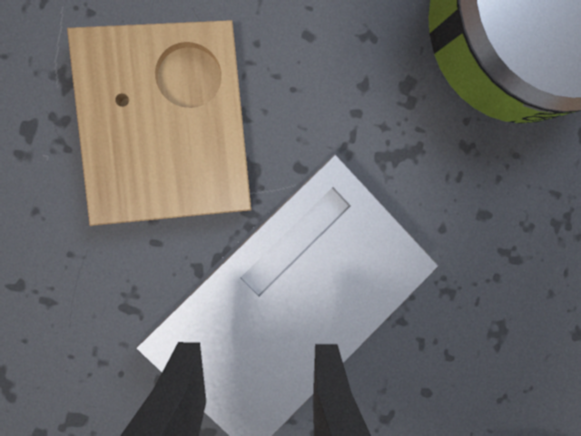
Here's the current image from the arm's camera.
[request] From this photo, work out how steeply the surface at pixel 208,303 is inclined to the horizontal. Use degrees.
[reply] 0 deg
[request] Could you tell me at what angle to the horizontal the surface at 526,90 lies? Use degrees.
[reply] 45 deg
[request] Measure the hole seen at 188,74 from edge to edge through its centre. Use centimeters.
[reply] 2.5cm
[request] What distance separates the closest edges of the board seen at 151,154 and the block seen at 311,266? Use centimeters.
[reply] 0.6cm
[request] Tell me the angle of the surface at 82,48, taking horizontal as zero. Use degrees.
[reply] 0 deg
